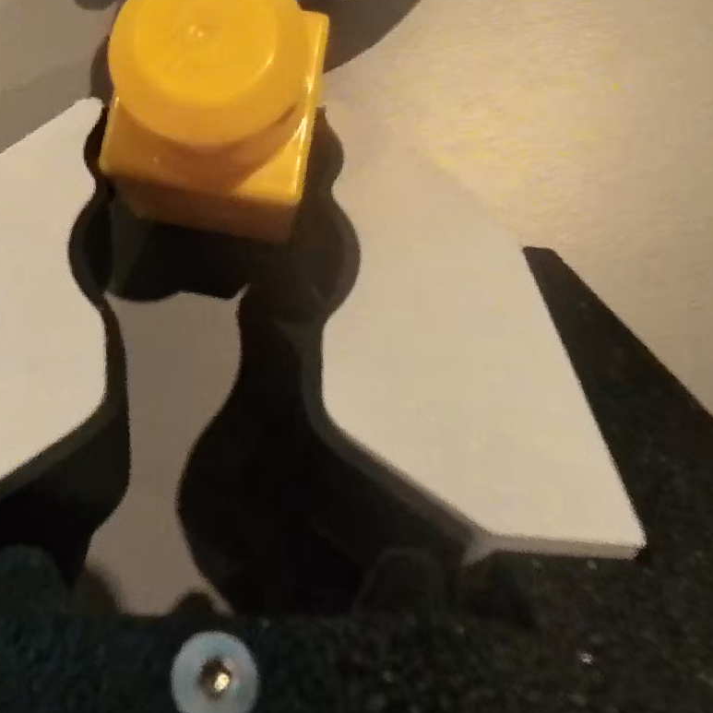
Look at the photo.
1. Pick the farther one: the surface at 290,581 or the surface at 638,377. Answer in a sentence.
The surface at 290,581 sits farther back.
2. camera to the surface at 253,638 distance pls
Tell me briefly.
Approximately 5.8 cm.
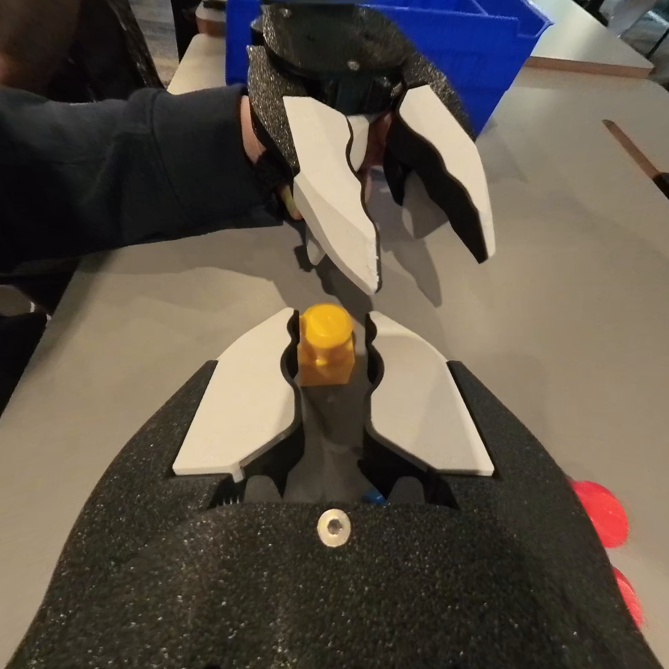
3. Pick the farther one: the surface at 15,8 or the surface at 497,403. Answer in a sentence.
The surface at 15,8 sits farther back.
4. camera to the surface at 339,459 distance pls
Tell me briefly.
Approximately 16.6 cm.
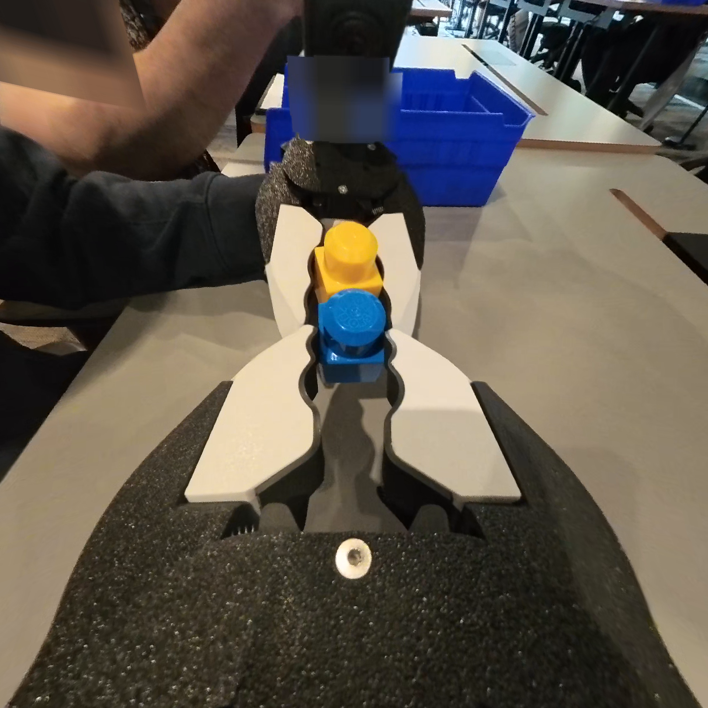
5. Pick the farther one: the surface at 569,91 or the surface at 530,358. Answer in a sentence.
The surface at 569,91 sits farther back.
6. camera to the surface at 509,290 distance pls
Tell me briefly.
Approximately 30.1 cm.
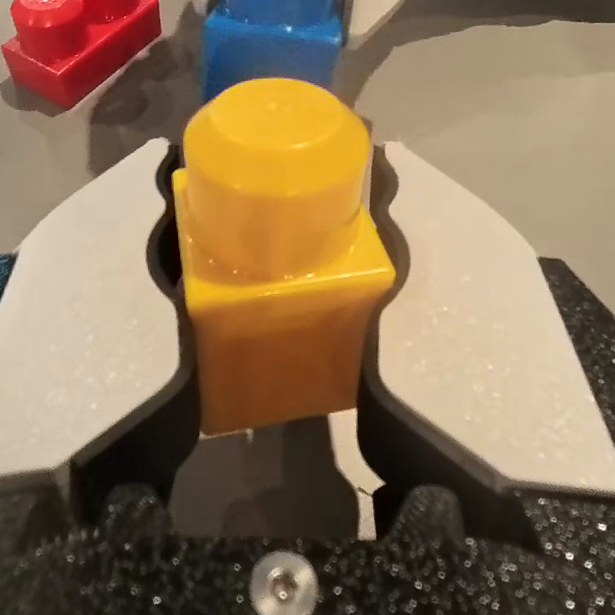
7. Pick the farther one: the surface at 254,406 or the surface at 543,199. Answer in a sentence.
The surface at 543,199 sits farther back.
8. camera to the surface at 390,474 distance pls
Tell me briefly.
Approximately 8.2 cm.
